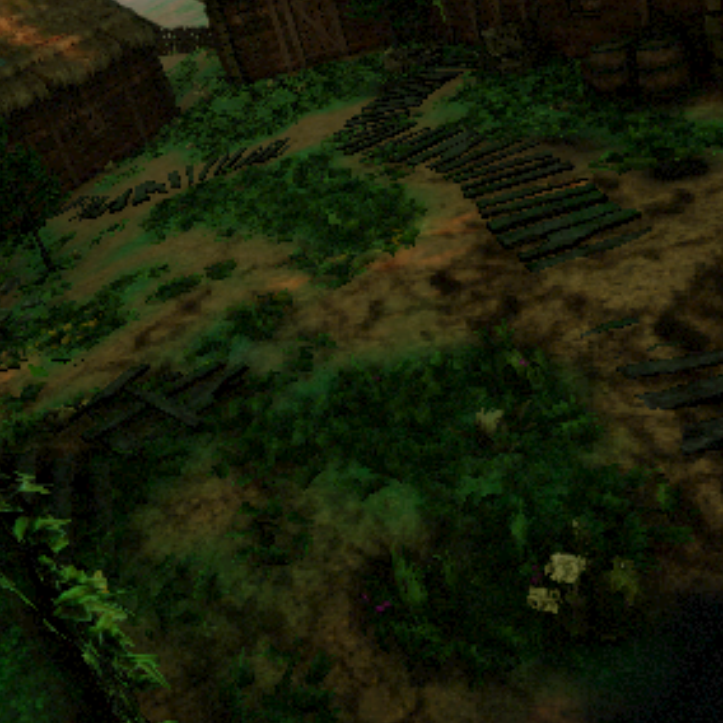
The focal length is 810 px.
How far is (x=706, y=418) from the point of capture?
7.11 meters

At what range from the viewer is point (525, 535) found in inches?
238

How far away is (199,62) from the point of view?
30695 millimetres

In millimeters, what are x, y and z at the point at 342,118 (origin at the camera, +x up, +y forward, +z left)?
(5598, 18366, 515)

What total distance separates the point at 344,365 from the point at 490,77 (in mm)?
10897

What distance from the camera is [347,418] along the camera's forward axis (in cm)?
824

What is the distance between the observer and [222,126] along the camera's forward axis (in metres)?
22.7

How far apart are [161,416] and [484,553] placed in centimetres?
425

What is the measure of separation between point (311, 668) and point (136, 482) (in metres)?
2.89

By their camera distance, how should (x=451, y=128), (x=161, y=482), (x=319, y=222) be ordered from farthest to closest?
1. (x=451, y=128)
2. (x=319, y=222)
3. (x=161, y=482)

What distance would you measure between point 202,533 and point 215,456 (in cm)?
112

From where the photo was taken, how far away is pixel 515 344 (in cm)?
868

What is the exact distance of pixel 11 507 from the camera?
1.94 meters

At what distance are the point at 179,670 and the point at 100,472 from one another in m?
2.53

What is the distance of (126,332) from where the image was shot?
11929 mm

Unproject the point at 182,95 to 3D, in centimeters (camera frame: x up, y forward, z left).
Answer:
(1034, 2991, 700)

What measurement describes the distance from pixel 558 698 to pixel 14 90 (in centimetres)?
2136

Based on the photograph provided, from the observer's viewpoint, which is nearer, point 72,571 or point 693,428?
point 72,571

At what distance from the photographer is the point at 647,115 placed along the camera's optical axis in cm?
1337

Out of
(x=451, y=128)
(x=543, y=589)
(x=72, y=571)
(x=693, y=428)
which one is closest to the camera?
(x=72, y=571)

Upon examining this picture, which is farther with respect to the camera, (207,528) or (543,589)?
(207,528)

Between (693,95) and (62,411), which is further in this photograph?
(693,95)

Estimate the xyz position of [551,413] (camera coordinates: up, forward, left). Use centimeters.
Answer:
(-36, 713, -143)
